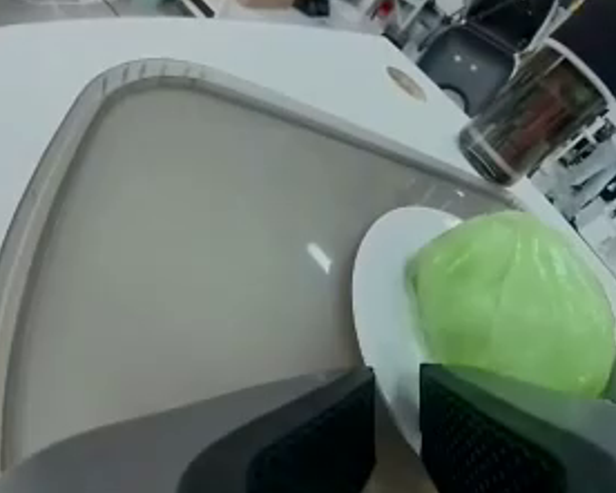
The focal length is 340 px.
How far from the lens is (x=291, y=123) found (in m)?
0.190

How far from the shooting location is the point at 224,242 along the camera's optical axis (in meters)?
0.131

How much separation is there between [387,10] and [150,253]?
334.9 cm

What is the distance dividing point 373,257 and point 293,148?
0.249 ft

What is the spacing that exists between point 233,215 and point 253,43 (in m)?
0.159

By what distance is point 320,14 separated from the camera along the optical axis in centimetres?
183.8

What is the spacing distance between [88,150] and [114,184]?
1.9 centimetres

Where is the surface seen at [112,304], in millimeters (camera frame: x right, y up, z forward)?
(-59, -18, 102)

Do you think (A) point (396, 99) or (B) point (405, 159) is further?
(A) point (396, 99)

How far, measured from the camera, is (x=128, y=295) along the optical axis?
105mm

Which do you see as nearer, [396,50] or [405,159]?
[405,159]

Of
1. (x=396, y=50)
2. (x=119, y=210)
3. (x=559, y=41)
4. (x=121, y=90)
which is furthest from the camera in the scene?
(x=396, y=50)

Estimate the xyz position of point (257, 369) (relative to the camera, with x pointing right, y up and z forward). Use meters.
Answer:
(-0.017, -0.039, 0.111)

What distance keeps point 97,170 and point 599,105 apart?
35.4cm

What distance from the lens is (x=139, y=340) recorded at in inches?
3.94

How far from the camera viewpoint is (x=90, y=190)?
0.115 meters

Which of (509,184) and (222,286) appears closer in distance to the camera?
(222,286)

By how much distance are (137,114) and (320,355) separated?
0.125 metres

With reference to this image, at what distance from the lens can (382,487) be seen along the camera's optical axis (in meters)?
0.103

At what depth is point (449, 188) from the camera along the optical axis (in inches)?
9.49

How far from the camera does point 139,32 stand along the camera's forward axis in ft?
0.562

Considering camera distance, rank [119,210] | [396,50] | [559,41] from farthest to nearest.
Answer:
1. [396,50]
2. [559,41]
3. [119,210]

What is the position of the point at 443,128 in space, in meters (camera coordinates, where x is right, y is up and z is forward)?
(0.135, 0.121, 0.310)
